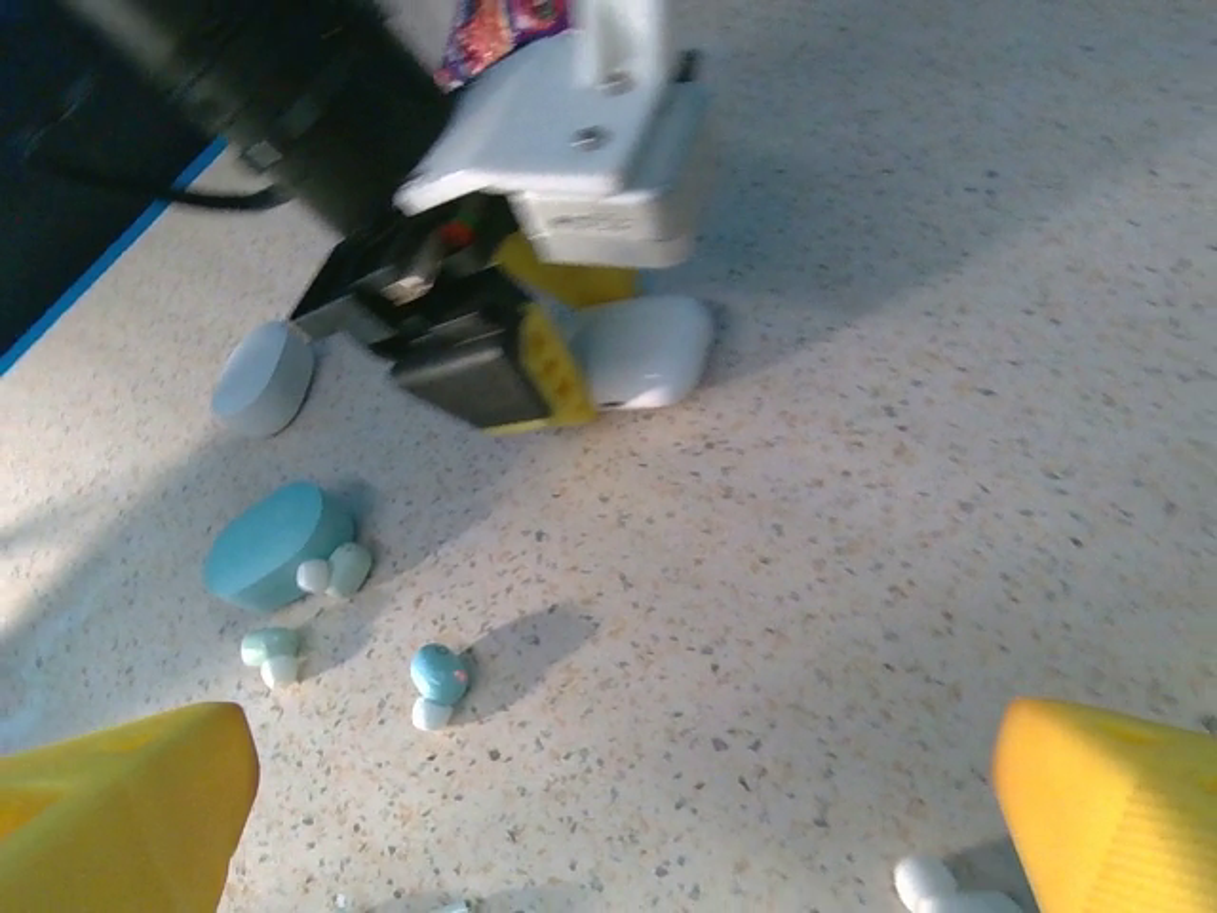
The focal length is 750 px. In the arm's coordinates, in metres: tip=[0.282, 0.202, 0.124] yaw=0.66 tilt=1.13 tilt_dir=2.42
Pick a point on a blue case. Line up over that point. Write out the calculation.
Blue case: pixel (270, 543)
Going straight down, the gripper lands at: (794, 870)
Offset right in the picture ≈ -0.179 m
Offset up in the picture ≈ 0.117 m
Picture right, in the arm's axes = (cos(yaw), sin(yaw)) = (cos(0.66), sin(0.66)) = (0.790, 0.613)
Picture up, in the arm's axes = (-sin(yaw), cos(yaw)) = (-0.613, 0.790)
Move = offset right × picture right + offset up × picture up = -0.179 × (0.790, 0.613) + 0.117 × (-0.613, 0.790) = (-0.213, -0.017) m
Target = tip + move = (0.282, 0.202) + (-0.213, -0.017) = (0.069, 0.185) m
Length of the move = √((-0.213)² + (-0.017)²) = 0.214 m
Lined up before the move (within 0.02 m)? 0.214 ≥ 0.02, so no
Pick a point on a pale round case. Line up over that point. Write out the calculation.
Pale round case: pixel (263, 375)
Going straight down, the gripper lands at: (794, 870)
Offset right in the picture ≈ -0.214 m
Offset up in the picture ≈ 0.215 m
Picture right, in the arm's axes = (cos(yaw), sin(yaw)) = (cos(0.66), sin(0.66)) = (0.790, 0.613)
Picture up, in the arm's axes = (-sin(yaw), cos(yaw)) = (-0.613, 0.790)
Move = offset right × picture right + offset up × picture up = -0.214 × (0.790, 0.613) + 0.215 × (-0.613, 0.790) = (-0.301, 0.039) m
Target = tip + move = (0.282, 0.202) + (-0.301, 0.039) = (-0.019, 0.241) m
Length of the move = √((-0.301)² + 0.039²) = 0.304 m
Lined up before the move (within 0.02 m)? 0.304 ≥ 0.02, so no
